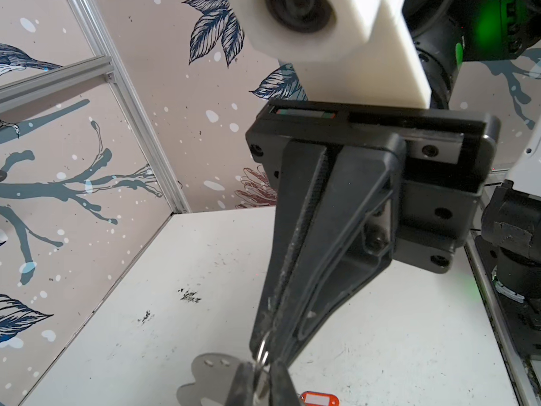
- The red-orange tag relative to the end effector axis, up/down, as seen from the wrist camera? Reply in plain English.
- Looking through the wrist camera, the vertical separation between the gripper's forward line and the red-orange tag is 0.284 meters down.
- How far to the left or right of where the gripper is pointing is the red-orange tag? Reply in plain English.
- To be in line with the red-orange tag, the fingertips should slide 0.080 meters right.
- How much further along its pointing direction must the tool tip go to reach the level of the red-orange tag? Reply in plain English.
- The forward offset of the red-orange tag from the gripper's fingertips along the tool axis is 0.167 meters.
